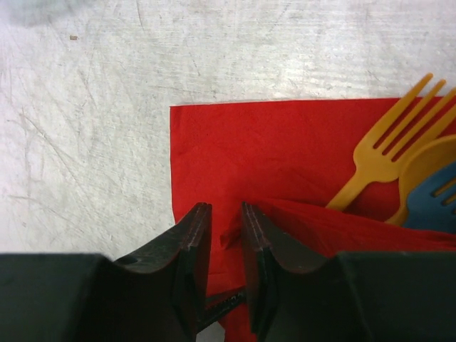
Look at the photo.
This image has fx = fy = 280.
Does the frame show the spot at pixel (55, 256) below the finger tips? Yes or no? Yes.
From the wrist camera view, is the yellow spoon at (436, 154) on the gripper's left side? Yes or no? No.
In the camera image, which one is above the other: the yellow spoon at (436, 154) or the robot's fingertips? The yellow spoon at (436, 154).
